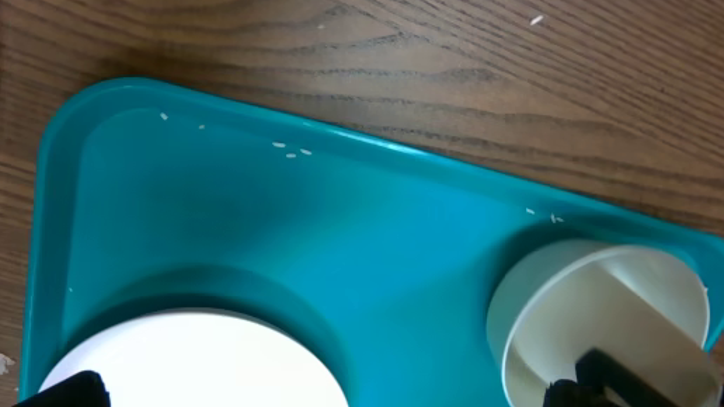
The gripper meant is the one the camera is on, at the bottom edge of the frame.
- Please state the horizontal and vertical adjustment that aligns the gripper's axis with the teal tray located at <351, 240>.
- 1.4 cm to the right, 4.4 cm down
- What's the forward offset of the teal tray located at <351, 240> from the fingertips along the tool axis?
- ~16.0 cm
